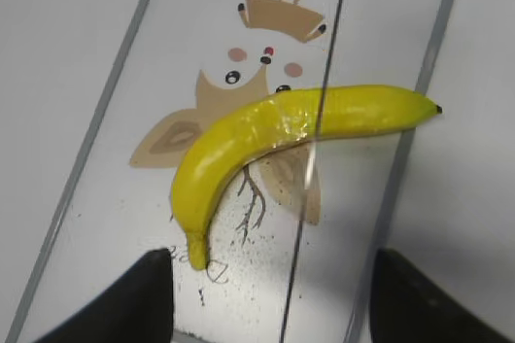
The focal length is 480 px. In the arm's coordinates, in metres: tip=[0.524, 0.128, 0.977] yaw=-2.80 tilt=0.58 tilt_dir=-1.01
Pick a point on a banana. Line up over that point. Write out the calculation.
Banana: at (278, 122)
Spot straight below the gripper: (310, 271)
Gap right in the picture ≈ -0.017 m
Gap up in the picture ≈ 0.092 m
Picture right, in the arm's axes = (cos(yaw), sin(yaw)) = (cos(-2.80), sin(-2.80)) = (-0.942, -0.335)
Picture up, in the arm's axes = (-sin(yaw), cos(yaw)) = (0.335, -0.942)
Move = gap right · picture right + gap up · picture up = -0.017 · (-0.942, -0.335) + 0.092 · (0.335, -0.942) = (0.047, -0.081) m
New position = tip + move = (0.524, 0.128) + (0.047, -0.081) = (0.571, 0.047) m
Distance to move = √(0.047² + (-0.081)²) = 0.094 m
Lined up already (within 0.02 m)? 0.094 ≥ 0.02, so no
